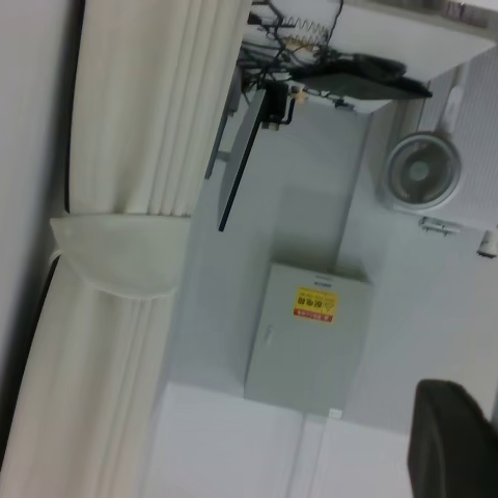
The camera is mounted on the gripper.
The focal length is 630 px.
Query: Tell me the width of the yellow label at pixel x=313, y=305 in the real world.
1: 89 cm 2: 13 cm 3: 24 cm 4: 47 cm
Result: 2: 13 cm
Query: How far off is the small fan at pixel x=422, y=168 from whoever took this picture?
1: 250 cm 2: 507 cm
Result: 1: 250 cm
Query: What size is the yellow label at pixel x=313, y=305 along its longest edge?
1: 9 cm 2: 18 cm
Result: 2: 18 cm
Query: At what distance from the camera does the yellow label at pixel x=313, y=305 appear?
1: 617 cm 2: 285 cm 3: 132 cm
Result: 2: 285 cm
